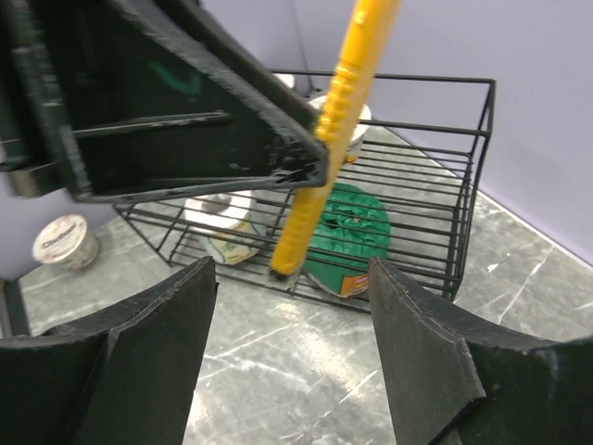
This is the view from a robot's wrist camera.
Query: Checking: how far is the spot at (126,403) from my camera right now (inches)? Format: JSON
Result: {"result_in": 3.0}
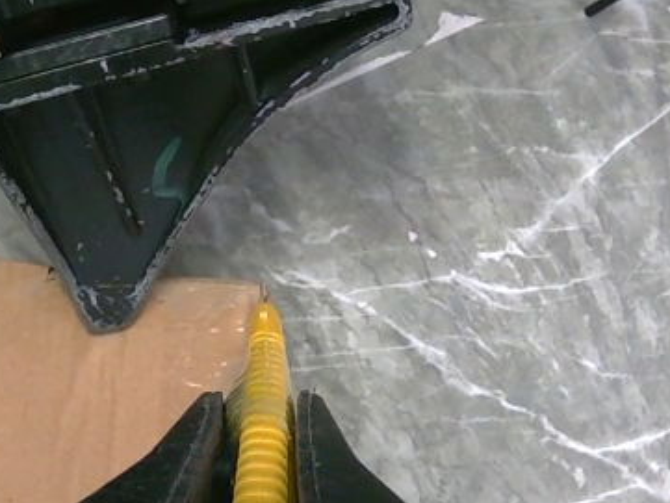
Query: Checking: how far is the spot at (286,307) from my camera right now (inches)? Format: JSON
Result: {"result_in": 11.3}
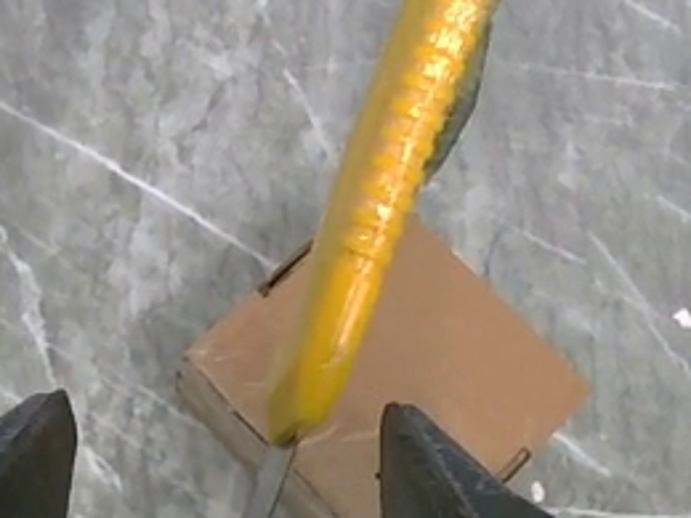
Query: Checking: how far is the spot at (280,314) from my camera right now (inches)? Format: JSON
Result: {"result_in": 14.5}
